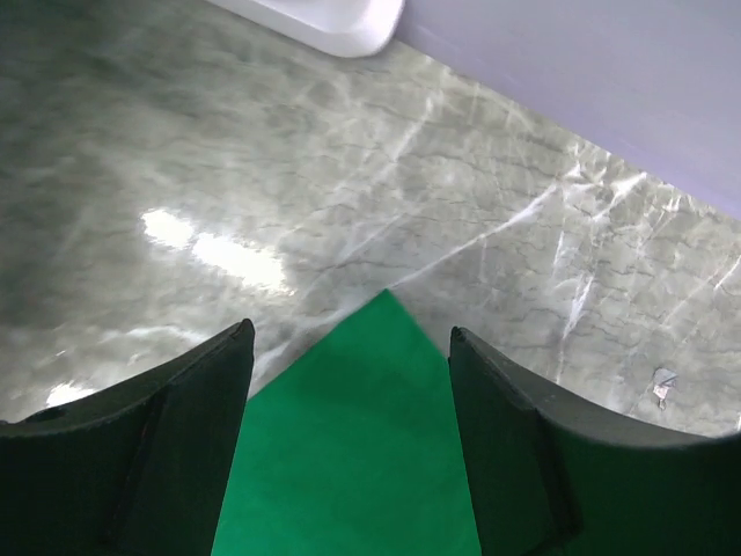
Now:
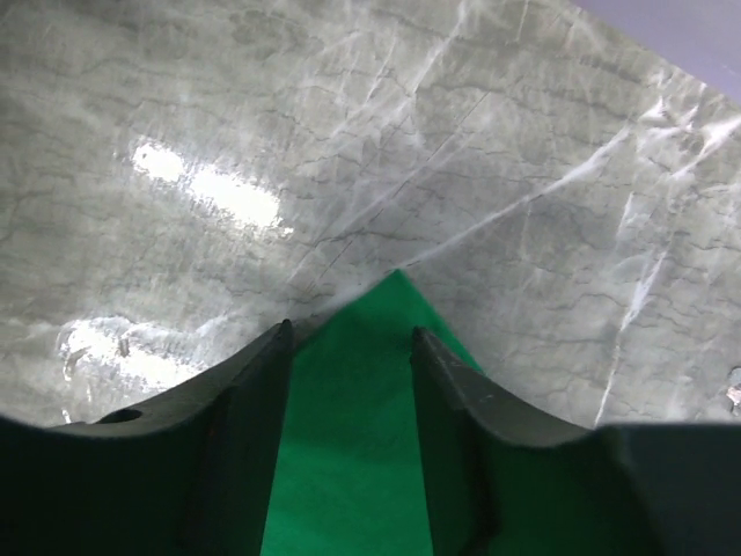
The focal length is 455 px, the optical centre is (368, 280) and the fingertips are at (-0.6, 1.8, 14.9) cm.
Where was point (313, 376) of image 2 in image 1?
[321, 373]
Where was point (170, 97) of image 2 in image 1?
[218, 164]
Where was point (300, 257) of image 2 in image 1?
[311, 280]
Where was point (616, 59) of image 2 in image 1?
[543, 136]
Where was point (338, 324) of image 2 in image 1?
[341, 332]
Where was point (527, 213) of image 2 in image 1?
[483, 247]
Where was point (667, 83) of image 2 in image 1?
[582, 152]
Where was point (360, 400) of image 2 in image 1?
[358, 393]
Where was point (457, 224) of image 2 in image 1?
[431, 255]
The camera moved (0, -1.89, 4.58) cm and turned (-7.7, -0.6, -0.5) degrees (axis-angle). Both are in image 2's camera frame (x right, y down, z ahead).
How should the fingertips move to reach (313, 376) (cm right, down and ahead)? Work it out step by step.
In image 1: (321, 373)
Lens distortion: small
Corrected for the turn = (321, 373) rotated by (7.7, 0.6, 0.5) degrees = (326, 310)
Parallax in y = 310 − 376 = -66 px
Pixels from centre = 310 − 280 = 30 px
Depth = (focal length × move down − pixels from centre × move ahead) / parallax = (455 × (-1.89) − 30 × 4.58) / (-66) = (-859.95 − 137.4) / (-66) = -997.35 / (-66) = 15.1 cm
Right of the camera = (x − centre x) × depth / focal length = (313 − 368) × 15.1 / 455 = -1.8 cm
Down from the camera = (y − centre y) × depth / focal length = (376 − 280) × 15.1 / 455 = 3.2 cm
From the fingertips = (right, down, depth) − fingertips = (-1.8, 3.2, 15.1) − (-0.6, 1.8, 14.9) = (-1.2, 1.4, 0.2) cm
Would closing now pinch that exact spot? maybe
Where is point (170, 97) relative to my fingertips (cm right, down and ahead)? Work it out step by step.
In image 1: (218, 164)
Lens distortion: small
Corrected for the turn = (218, 164) rotated by (7.7, 0.6, 0.5) degrees = (218, 95)
Parallax in x = 218 − 170 = 48 px
Pixels from centre = 218 − 368 = -150 px
Depth = (focal length × move right − pixels from centre × move ahead) / parallax = (455 × 0 − (-150) × 4.58) / 48 = (0 − (-687)) / 48 = 687 / 48 = 14.3 cm
Right of the camera = (x − centre x) × depth / focal length = (170 − 368) × 14.3 / 455 = -6.2 cm
Down from the camera = (y − centre y) × depth / focal length = (97 − 280) × 14.3 / 455 = -5.8 cm
From the fingertips = (right, down, depth) − fingertips = (-6.2, -5.8, 14.3) − (-0.6, 1.8, 14.9) = (-5.6, -7.6, -0.6) cm
Would closing now pinch that exact spot? no
